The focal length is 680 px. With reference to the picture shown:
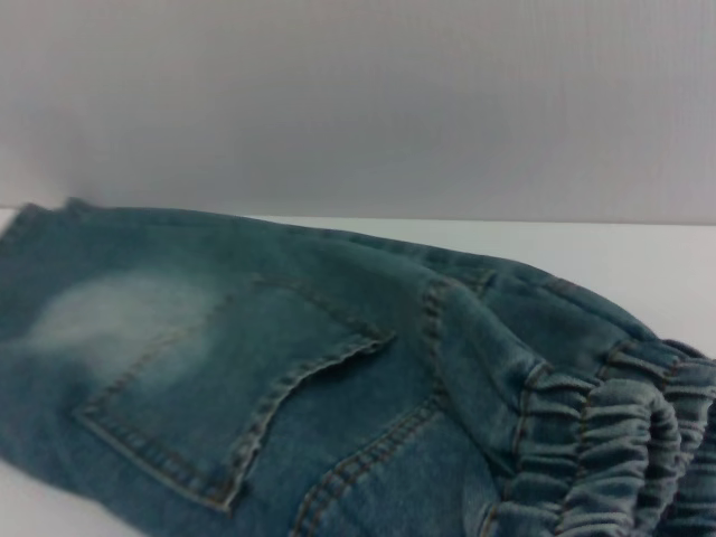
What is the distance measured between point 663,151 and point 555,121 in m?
0.05

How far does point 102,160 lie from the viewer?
1.623 feet

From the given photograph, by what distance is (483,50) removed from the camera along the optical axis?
0.34 m

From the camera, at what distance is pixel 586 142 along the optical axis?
1.138 ft

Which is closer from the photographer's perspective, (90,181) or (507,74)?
(507,74)

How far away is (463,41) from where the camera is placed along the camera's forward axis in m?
0.34

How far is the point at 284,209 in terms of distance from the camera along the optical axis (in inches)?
17.92

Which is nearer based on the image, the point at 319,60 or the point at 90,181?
the point at 319,60

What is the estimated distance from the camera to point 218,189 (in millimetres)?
468

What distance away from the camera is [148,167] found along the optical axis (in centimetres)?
48.0

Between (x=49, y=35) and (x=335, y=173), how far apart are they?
20.0cm

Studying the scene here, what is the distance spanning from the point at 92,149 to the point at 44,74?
0.192 feet

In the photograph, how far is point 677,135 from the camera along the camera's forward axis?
329 mm

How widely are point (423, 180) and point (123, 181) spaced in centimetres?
23.6

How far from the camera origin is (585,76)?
0.33 m

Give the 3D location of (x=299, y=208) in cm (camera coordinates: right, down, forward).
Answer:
(-4.4, -4.1, 44.9)

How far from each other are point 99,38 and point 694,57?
0.33 metres

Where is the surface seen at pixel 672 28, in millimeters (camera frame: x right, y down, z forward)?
(134, -106, 299)

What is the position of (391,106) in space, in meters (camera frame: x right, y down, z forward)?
(0.014, -0.090, 0.373)

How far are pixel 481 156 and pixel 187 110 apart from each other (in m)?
0.19

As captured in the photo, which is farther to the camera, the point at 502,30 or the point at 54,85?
the point at 54,85
